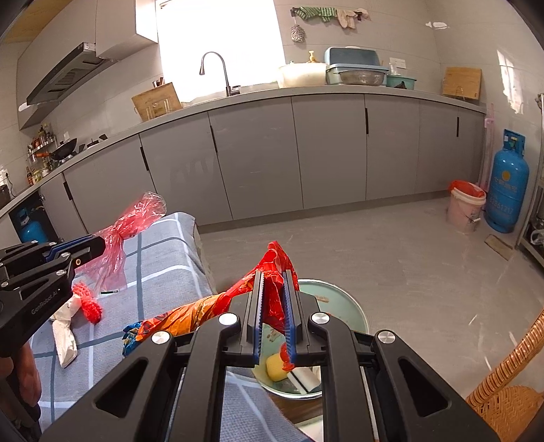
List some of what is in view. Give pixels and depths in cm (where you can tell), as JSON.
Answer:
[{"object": "pink cellophane wrapper", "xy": [129, 221], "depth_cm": 18.0}, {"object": "red mesh scrap", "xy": [89, 302]}, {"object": "tabletop", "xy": [164, 260], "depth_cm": 35.6}, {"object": "orange snack bag", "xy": [199, 309], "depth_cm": 12.8}]

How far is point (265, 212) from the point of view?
1282 millimetres

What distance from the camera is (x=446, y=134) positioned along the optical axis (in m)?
1.033

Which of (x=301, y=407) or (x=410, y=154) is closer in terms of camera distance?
(x=301, y=407)

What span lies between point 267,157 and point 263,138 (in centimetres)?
10.5

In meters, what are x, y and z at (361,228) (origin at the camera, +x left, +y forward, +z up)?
(-0.512, 1.173, -0.041)

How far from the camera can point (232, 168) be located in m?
1.133

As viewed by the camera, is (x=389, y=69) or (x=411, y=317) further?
(x=389, y=69)

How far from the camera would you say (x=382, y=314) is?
0.696m

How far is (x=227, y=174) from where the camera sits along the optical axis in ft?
3.767

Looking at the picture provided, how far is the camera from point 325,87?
0.919 m

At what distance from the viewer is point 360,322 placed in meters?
0.309

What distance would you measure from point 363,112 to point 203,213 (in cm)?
109.3

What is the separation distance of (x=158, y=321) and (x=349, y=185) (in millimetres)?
1254

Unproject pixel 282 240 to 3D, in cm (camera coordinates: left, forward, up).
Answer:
(-5.8, 119.3, -10.8)

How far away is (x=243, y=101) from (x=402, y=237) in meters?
1.096

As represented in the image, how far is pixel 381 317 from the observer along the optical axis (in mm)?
684

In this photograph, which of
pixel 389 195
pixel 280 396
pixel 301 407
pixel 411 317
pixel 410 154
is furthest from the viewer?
pixel 389 195
